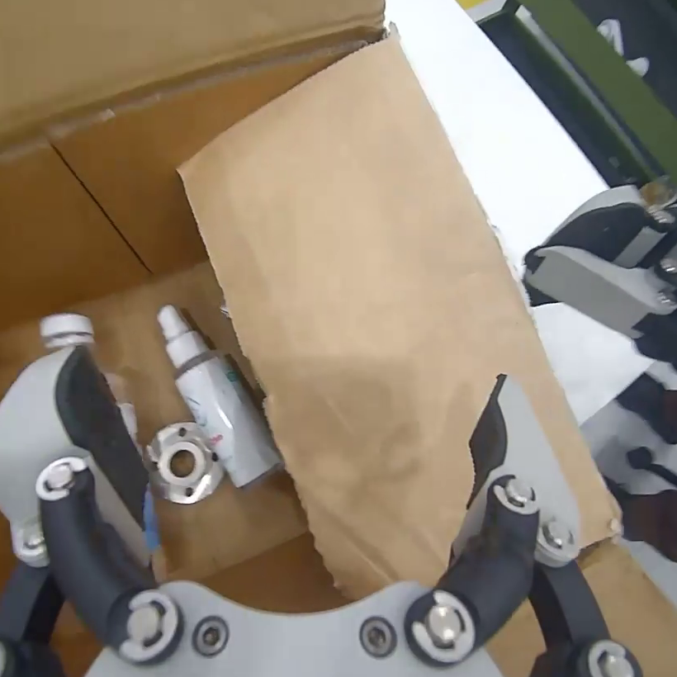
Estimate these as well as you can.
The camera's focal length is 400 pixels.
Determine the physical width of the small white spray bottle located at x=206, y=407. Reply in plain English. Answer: 0.039 metres
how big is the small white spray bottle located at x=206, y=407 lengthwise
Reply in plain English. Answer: I'd say 0.136 metres.
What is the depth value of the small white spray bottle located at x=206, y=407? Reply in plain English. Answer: Estimated at 0.265 metres.
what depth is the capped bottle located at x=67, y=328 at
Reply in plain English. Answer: Somewhere near 0.251 metres.
